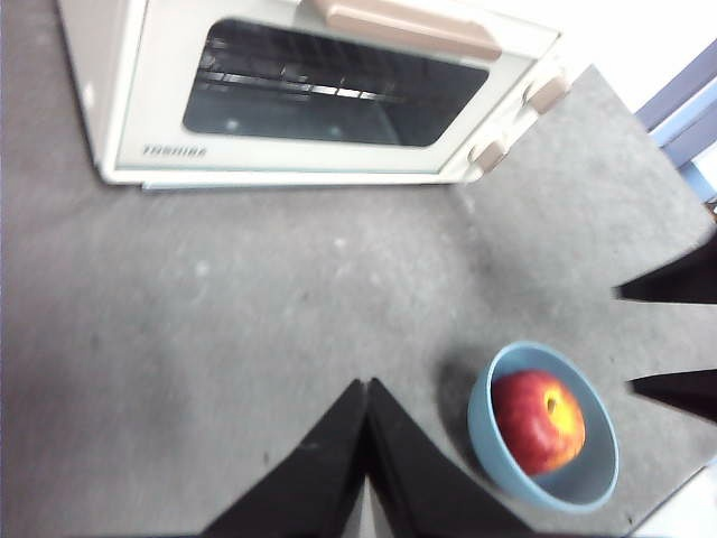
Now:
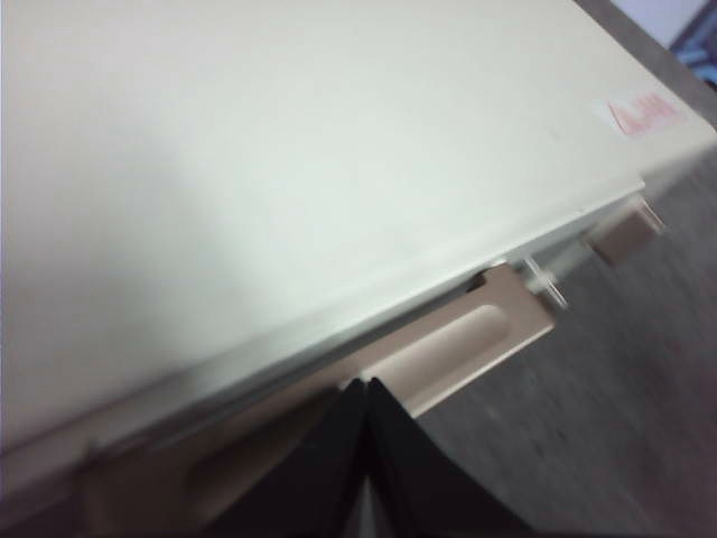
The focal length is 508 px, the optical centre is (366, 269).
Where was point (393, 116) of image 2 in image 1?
out of view
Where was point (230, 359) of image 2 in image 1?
out of view
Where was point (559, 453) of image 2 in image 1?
[481, 275]
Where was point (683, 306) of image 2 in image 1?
[584, 238]
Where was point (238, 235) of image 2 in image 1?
out of view
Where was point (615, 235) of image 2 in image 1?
[540, 97]
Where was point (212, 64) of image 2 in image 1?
out of view
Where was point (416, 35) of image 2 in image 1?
out of view
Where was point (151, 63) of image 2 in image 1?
out of view
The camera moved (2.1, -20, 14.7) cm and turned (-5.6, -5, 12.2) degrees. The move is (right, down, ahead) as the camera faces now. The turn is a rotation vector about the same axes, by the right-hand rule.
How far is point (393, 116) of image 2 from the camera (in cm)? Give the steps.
In image 1: out of view, so can't triangulate
Depth by eye ≈ 17.0 cm
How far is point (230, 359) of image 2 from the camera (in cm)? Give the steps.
In image 1: out of view, so can't triangulate
Depth by eye ≈ 11.6 cm
